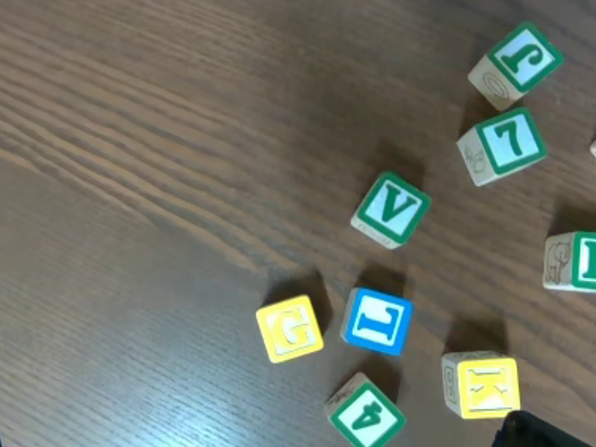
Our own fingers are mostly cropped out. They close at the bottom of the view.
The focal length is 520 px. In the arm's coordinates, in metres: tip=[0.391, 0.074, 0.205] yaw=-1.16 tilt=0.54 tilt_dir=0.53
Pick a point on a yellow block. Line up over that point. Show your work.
Yellow block: pixel (286, 318)
Going straight down, the gripper lands at: (263, 350)
Gap right in the image ≈ 0.013 m
Gap up in the image ≈ 0.017 m
Image right, in the arm's axes = (cos(yaw), sin(yaw)) = (cos(-1.16), sin(-1.16)) = (0.399, -0.917)
Image up, in the arm's axes = (-sin(yaw), cos(yaw)) = (0.917, 0.399)
Move = gap right · image right + gap up · image up = 0.013 · (0.399, -0.917) + 0.017 · (0.917, 0.399) = (0.021, -0.005) m
Goal = tip + move = (0.391, 0.074) + (0.021, -0.005) = (0.412, 0.069) m
Length of the move = √(0.021² + (-0.005)²) = 0.022 m
Lined up before moving (within 0.02 m)? 0.022 ≥ 0.02, so no
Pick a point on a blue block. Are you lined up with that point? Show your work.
Blue block: pixel (377, 318)
Going straight down, the gripper lands at: (263, 350)
Gap right in the image ≈ 0.060 m
Gap up in the image ≈ 0.018 m
Image right, in the arm's axes = (cos(yaw), sin(yaw)) = (cos(-1.16), sin(-1.16)) = (0.399, -0.917)
Image up, in the arm's axes = (-sin(yaw), cos(yaw)) = (0.917, 0.399)
Move = gap right · image right + gap up · image up = 0.060 · (0.399, -0.917) + 0.018 · (0.917, 0.399) = (0.040, -0.048) m
Goal = tip + move = (0.391, 0.074) + (0.040, -0.048) = (0.431, 0.026) m
Length of the move = √(0.040² + (-0.048)²) = 0.062 m
Lined up (within 0.02 m)? 0.062 ≥ 0.02, so no
